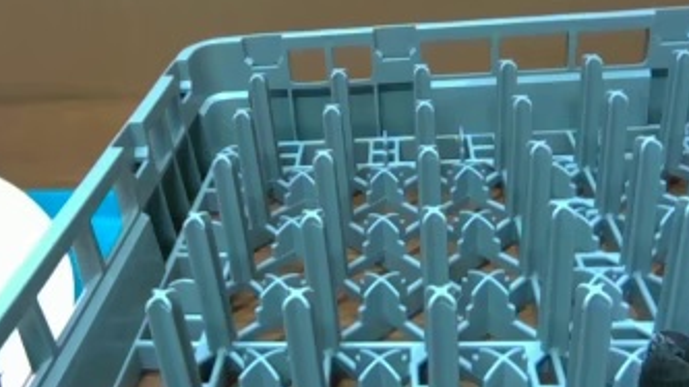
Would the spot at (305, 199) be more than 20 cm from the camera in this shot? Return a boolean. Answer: true
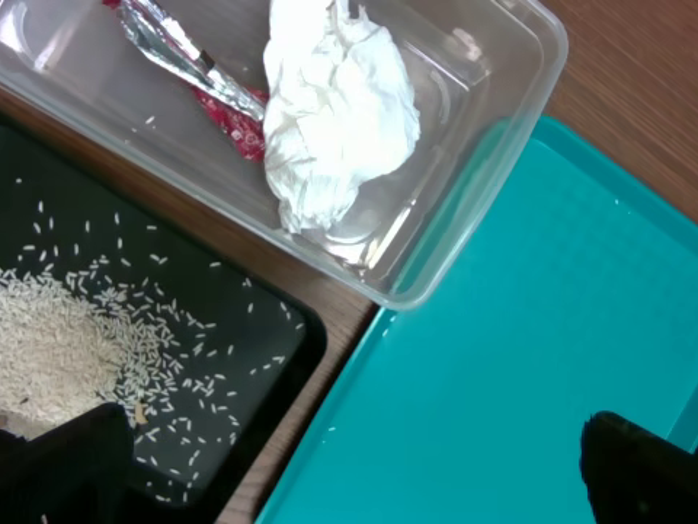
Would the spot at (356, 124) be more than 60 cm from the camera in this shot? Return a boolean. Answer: false
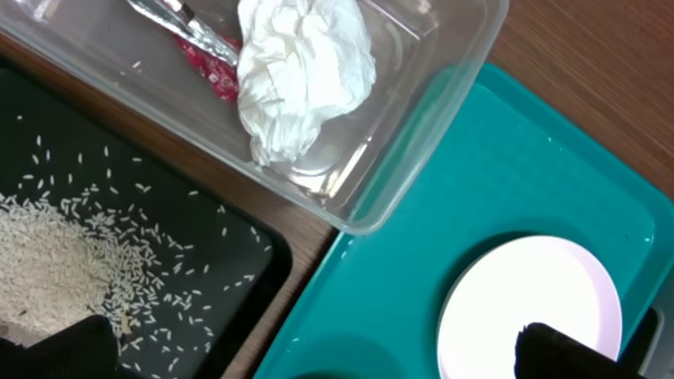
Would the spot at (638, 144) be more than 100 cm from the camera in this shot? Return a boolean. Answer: false
